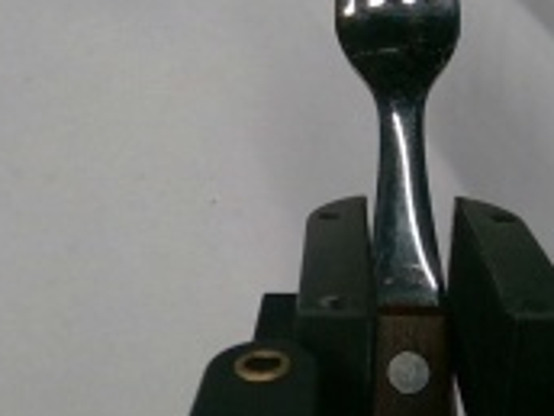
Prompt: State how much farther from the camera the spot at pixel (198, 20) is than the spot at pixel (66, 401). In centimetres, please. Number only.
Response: 4.9

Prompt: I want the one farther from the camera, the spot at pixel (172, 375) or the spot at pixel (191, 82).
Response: spot at pixel (191, 82)

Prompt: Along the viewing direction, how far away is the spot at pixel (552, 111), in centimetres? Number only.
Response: 17.1

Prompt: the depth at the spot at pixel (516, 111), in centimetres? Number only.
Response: 17.3

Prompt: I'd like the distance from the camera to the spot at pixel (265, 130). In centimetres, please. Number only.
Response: 18.6

